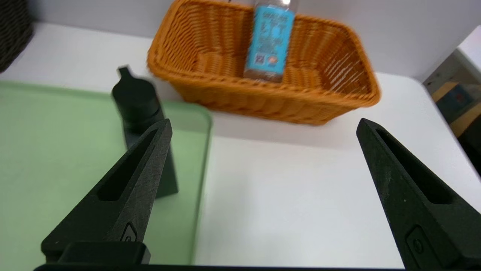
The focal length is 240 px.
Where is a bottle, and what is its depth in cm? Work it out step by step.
Location: (274, 11)
Opposite edges: (252, 35), (288, 41)
Size in pixels = √((288 − 252)² + (41 − 35)²) = 36 px
Actual size ≈ 5.0 cm
Depth = focal length × actual size / size in pixels = 240 × 5.0 / 36 = 33.3 cm
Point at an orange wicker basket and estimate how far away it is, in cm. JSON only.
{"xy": [197, 52], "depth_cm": 42.1}
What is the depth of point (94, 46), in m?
0.416
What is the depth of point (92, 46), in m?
0.416
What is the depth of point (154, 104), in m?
0.186
